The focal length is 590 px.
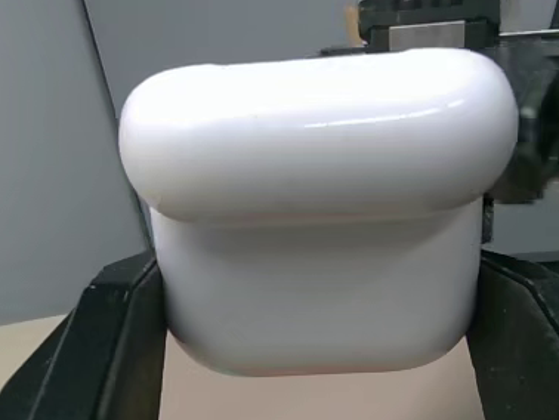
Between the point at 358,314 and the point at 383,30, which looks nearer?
the point at 358,314

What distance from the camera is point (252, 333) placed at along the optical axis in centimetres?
8.9

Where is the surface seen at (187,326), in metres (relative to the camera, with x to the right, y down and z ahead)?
(-0.014, 0.018, 0.090)

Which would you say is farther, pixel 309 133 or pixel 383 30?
pixel 383 30

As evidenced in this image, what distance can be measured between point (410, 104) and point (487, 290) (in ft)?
0.115

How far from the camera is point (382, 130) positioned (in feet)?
0.232

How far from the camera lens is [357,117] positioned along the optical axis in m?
0.071

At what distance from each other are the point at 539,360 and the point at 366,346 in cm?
2.6

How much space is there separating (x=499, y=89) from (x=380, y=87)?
15 millimetres

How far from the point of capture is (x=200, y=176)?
73 millimetres

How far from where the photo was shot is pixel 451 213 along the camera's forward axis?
0.082 meters

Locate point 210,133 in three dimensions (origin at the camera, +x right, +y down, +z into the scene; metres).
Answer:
(-0.008, -0.009, 0.072)

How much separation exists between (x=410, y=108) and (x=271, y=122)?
17 mm

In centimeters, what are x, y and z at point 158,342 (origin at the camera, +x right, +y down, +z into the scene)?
(-1.8, 2.0, 8.8)

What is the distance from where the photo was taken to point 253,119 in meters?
0.072

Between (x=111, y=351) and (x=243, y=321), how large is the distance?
27 millimetres

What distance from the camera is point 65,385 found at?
0.202 feet

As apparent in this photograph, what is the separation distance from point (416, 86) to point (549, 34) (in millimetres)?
98

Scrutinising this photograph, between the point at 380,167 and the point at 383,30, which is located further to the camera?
the point at 383,30

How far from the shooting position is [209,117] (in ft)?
0.236

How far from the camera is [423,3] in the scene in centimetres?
15.2
